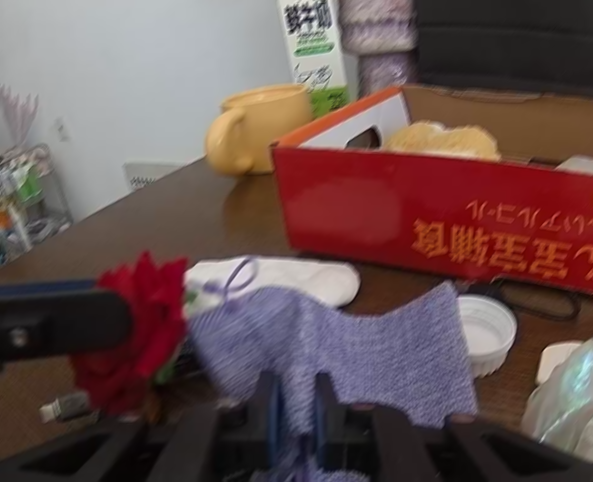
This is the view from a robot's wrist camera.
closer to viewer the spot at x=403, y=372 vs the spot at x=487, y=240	spot at x=403, y=372
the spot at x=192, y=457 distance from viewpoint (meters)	0.070
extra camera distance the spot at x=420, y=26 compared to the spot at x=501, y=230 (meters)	0.325
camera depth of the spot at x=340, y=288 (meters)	0.244
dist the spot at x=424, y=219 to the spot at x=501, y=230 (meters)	0.042
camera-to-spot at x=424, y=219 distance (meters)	0.237
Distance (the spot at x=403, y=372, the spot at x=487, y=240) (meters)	0.099
